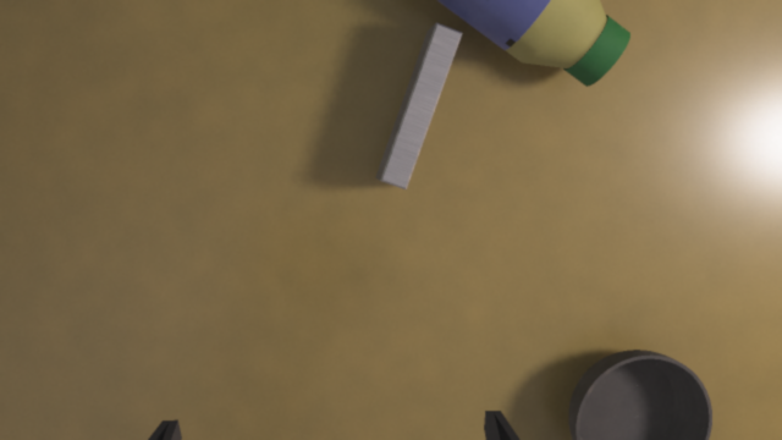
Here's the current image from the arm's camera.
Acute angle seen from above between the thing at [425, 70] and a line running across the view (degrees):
70°
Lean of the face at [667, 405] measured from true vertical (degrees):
89°
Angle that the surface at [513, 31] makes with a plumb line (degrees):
35°
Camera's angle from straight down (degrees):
9°
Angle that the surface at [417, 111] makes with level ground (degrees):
0°
